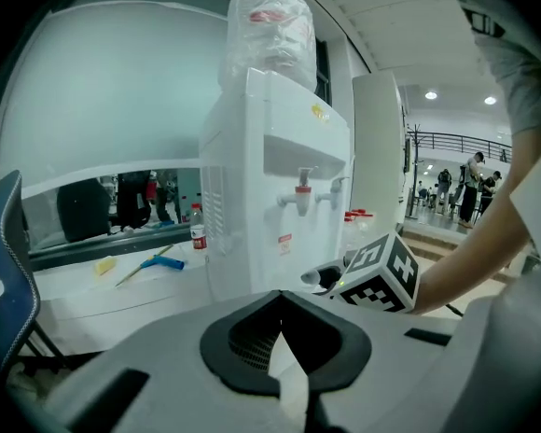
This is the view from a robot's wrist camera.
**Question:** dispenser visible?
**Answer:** Yes.

